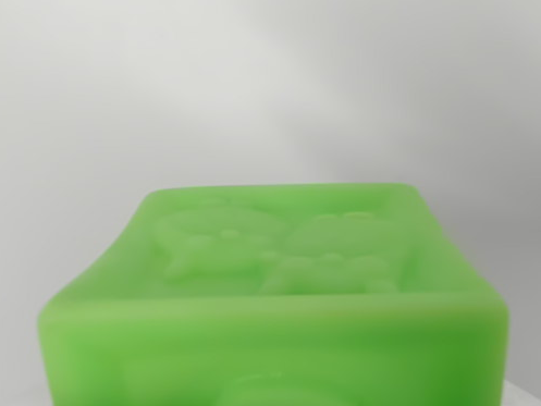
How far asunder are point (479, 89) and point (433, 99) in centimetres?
1.9

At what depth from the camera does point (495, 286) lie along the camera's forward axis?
244mm

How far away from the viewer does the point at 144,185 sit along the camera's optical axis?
237mm

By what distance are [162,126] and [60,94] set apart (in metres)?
0.042

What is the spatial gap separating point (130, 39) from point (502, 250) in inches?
7.09

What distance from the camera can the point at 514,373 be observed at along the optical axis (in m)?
0.257

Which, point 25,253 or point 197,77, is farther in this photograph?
point 25,253

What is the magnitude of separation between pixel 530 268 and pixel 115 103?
192 mm

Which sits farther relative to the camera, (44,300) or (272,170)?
(44,300)

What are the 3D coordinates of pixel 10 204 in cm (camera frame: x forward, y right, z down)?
(24.1, -11.1, 0.0)

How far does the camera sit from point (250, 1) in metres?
0.214

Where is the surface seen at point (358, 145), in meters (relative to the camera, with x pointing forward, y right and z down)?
(0.229, 0.037, -0.024)

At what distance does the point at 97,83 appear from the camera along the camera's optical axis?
0.739 feet

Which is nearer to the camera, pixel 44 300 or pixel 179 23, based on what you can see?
pixel 179 23

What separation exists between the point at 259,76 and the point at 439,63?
0.237 ft

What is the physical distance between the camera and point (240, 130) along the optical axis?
0.750ft

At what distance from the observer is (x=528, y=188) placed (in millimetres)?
232

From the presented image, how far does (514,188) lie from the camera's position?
0.232 metres

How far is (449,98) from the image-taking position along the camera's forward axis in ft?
0.728

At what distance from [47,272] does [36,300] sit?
15 millimetres

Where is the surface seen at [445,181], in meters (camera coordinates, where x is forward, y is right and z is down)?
(0.232, 0.075, -0.009)
